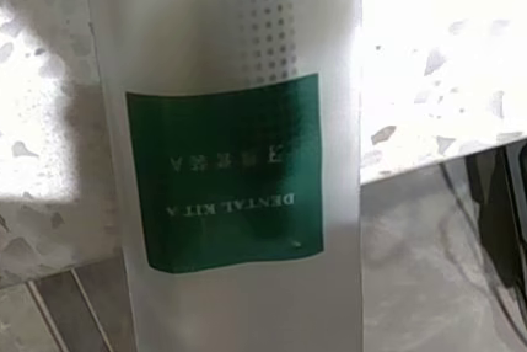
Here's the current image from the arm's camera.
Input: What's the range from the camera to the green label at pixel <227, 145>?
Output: 4.5 inches.
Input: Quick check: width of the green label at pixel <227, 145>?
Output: 1.1 inches.
